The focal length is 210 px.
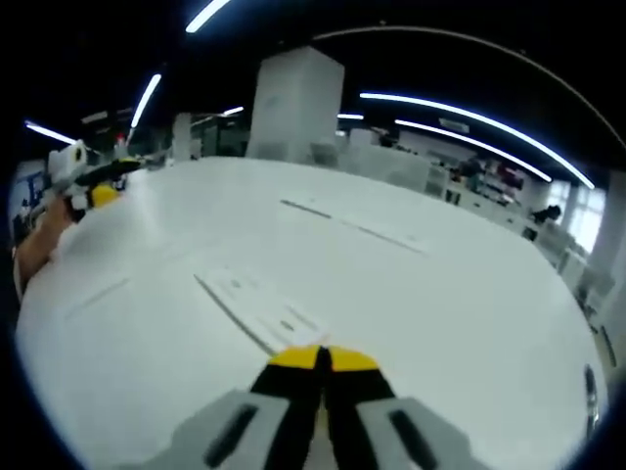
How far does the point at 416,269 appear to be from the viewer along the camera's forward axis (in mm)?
199

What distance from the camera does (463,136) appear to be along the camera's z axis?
3.31 metres

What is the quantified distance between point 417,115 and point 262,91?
11.745ft

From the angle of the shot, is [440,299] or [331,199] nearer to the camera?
[440,299]

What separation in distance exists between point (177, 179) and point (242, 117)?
3892mm

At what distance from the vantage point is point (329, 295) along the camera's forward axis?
156mm

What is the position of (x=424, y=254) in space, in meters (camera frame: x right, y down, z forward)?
(0.127, 0.006, 0.231)

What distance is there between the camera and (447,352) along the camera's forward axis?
0.356 feet

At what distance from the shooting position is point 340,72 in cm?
256.4

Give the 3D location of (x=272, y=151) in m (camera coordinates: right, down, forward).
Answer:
(-0.691, -1.415, 2.679)

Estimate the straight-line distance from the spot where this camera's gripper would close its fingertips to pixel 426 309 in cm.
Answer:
7.8

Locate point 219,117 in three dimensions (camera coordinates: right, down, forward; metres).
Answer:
(-2.284, -3.002, 3.546)

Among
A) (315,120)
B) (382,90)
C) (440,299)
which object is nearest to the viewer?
(440,299)

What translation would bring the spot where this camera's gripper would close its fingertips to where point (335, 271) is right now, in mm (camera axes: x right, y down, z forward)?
(2, -35, 57)

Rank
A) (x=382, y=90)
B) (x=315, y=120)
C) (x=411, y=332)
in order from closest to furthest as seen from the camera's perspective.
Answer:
(x=411, y=332), (x=315, y=120), (x=382, y=90)

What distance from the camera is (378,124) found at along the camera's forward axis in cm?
413.6

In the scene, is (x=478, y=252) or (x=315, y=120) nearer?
(x=478, y=252)

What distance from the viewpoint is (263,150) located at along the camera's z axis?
275.8 centimetres

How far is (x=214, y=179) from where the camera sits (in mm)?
506

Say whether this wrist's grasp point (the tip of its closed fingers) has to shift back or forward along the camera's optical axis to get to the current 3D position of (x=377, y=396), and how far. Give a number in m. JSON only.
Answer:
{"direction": "back", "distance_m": 0.067}

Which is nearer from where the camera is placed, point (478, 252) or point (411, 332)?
point (411, 332)

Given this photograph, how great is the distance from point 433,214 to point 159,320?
1.565ft

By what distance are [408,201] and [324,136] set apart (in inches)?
116.84

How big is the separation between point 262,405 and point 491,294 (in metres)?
0.24

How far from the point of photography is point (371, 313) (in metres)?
0.14

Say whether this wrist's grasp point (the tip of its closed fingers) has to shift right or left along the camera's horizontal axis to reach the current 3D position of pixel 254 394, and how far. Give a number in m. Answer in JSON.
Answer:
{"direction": "left", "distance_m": 0.035}

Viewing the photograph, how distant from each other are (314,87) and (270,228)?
3.18 metres
